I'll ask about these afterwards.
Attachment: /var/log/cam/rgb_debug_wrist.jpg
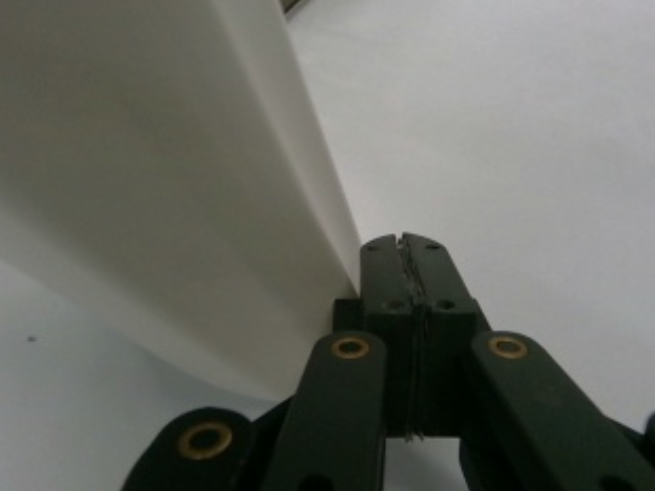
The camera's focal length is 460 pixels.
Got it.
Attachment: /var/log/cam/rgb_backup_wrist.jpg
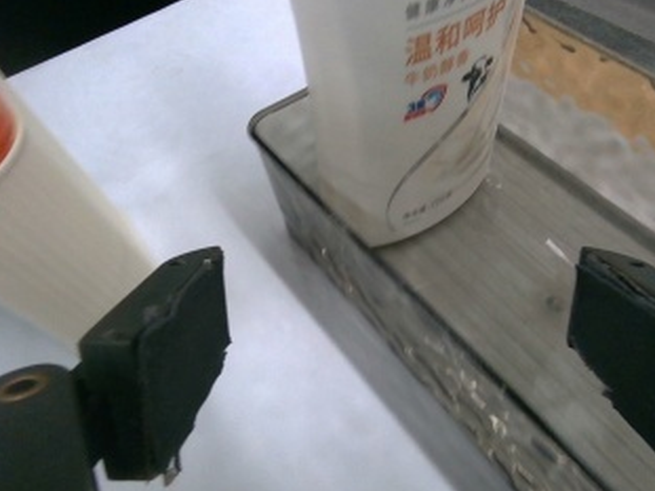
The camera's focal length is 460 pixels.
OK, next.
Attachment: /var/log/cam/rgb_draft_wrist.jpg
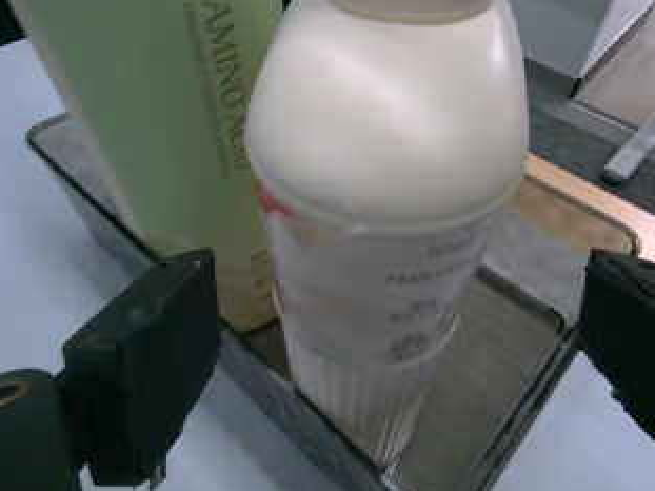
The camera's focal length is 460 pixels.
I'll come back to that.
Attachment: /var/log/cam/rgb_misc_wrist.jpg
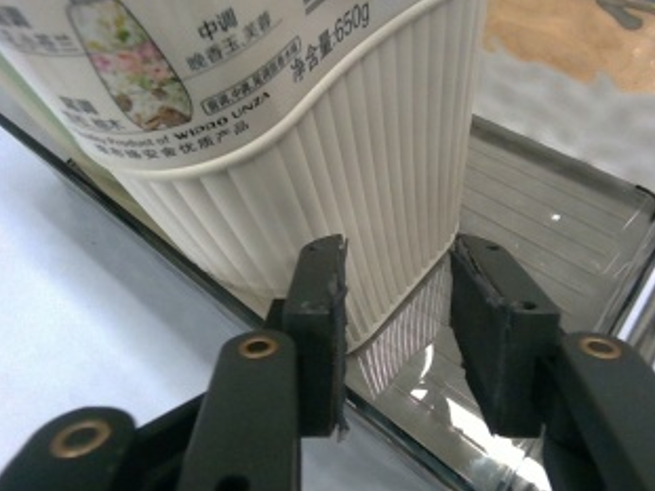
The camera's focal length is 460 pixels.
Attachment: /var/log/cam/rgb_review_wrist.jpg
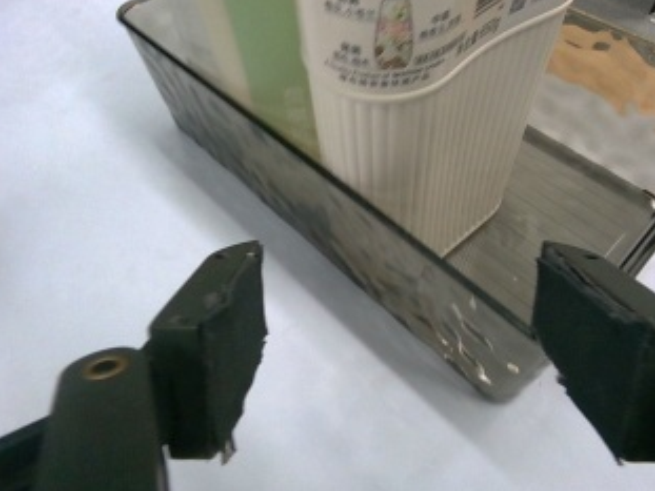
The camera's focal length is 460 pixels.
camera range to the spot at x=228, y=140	23 cm
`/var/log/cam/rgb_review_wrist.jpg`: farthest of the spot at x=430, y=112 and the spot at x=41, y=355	the spot at x=41, y=355
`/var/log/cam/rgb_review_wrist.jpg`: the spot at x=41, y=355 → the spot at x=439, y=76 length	22 cm
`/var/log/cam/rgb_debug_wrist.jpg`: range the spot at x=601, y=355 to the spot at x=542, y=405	6 cm
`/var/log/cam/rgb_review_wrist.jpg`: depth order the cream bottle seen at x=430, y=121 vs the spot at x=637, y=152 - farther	the spot at x=637, y=152
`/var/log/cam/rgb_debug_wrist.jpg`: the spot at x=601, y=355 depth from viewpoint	11 cm
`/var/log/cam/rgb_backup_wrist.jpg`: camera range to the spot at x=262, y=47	36 cm
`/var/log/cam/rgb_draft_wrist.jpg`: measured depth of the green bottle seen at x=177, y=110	14 cm
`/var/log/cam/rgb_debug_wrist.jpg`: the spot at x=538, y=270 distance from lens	12 cm
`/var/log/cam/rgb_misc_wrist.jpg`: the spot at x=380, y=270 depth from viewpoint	14 cm
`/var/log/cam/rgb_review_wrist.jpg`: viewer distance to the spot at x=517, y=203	24 cm
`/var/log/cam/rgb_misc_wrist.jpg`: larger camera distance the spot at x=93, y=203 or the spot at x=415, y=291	the spot at x=93, y=203
